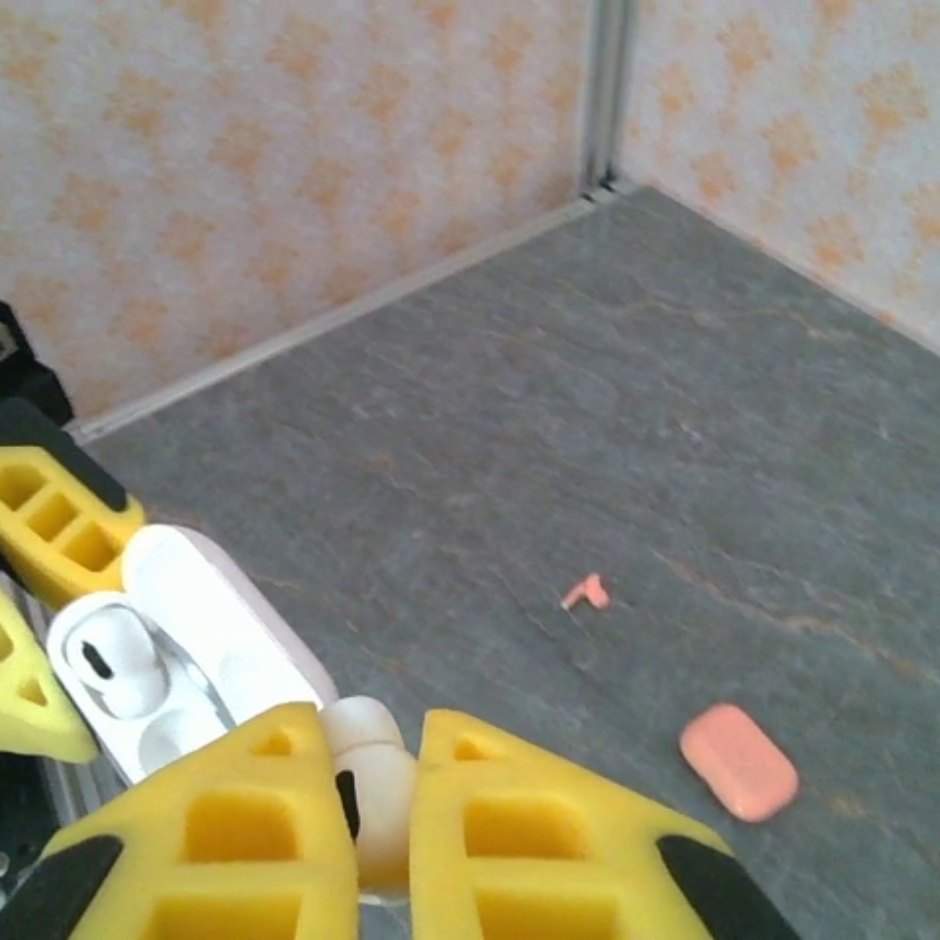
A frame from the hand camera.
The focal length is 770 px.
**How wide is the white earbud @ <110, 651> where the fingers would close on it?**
Roughly 1.5 cm.

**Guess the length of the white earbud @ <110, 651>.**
Roughly 2.2 cm at its longest.

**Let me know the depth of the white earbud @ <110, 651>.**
It's about 14.7 cm away.

